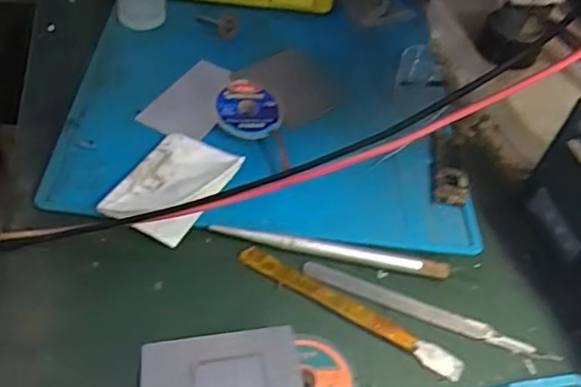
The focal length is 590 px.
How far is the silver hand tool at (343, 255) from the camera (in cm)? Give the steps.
Opposite edges: (210, 230), (449, 271)
Physical size parallel to the image plane ≈ 13.0 cm
Apparent size = sqrt((449 - 210)^2 + (271 - 230)^2) = 242 px
Distance from the camera = focal length * physical size / apparent size = 590 * 13.0 / 242 = 31.7 cm
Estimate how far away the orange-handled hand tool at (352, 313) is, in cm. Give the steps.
Opposite edges: (243, 250), (462, 374)
Physical size parallel to the image plane ≈ 12.5 cm
Apparent size = sqrt((462 - 243)^2 + (374 - 250)^2) = 252 px
Distance from the camera = focal length * physical size / apparent size = 590 * 12.5 / 252 = 29.3 cm
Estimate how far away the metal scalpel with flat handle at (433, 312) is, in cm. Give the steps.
Opposite edges: (303, 266), (559, 361)
Physical size parallel to the image plane ≈ 13.8 cm
Apparent size = sqrt((559 - 303)^2 + (361 - 266)^2) = 273 px
Distance from the camera = focal length * physical size / apparent size = 590 * 13.8 / 273 = 29.8 cm
